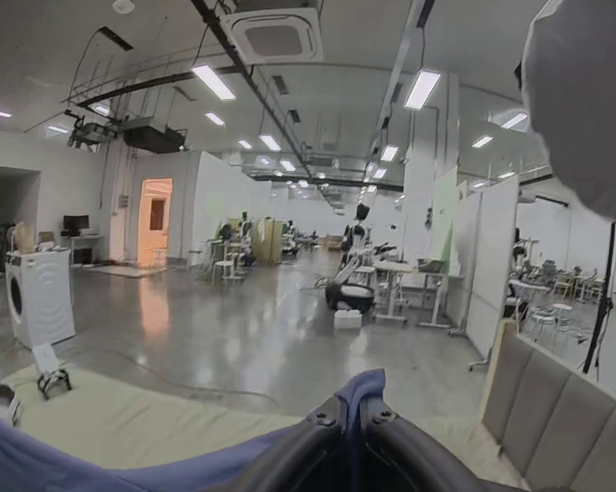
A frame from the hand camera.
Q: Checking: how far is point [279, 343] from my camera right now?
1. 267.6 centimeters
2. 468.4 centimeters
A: 1.
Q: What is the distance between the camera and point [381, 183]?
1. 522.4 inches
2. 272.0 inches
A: 2.
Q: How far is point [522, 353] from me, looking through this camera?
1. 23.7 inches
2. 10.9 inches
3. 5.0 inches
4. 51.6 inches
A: 1.
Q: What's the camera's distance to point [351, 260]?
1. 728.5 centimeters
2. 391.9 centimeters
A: 2.
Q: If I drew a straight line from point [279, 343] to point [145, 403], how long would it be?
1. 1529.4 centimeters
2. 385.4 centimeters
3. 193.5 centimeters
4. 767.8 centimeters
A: 3.
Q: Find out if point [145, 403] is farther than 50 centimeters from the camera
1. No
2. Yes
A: 2.
